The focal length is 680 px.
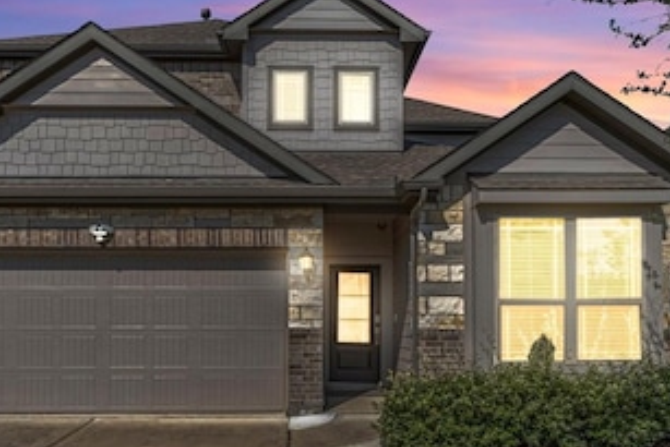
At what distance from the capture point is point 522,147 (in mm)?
10846

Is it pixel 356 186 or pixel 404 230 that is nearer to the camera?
pixel 356 186

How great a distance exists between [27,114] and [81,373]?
4231 millimetres

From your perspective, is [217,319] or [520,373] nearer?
[520,373]

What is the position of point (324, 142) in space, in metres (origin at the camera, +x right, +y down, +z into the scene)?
(-0.22, -1.52, 13.53)

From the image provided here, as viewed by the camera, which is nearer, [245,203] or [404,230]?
[245,203]

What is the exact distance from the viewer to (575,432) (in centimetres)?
743

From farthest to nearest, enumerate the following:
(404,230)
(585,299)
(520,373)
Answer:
1. (404,230)
2. (585,299)
3. (520,373)

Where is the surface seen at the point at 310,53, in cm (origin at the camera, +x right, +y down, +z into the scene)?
(-48, -329, 1397)

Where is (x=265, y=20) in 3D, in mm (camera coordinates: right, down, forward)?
(-1360, -3863, 13778)

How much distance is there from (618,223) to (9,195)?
9221 millimetres

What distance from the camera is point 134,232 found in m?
10.6

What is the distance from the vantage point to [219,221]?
1070 cm

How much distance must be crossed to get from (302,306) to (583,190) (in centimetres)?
456

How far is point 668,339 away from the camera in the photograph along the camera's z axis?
33.8 ft

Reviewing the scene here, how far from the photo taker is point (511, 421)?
723 cm

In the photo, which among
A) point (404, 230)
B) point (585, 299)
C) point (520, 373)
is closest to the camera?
point (520, 373)

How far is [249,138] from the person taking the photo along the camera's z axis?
10860mm

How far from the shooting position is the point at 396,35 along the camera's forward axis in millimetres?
14014

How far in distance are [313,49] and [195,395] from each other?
23.8 feet

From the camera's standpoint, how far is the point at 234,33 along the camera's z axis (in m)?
13.6

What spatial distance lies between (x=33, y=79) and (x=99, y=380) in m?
4.84

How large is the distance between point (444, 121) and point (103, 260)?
7961mm
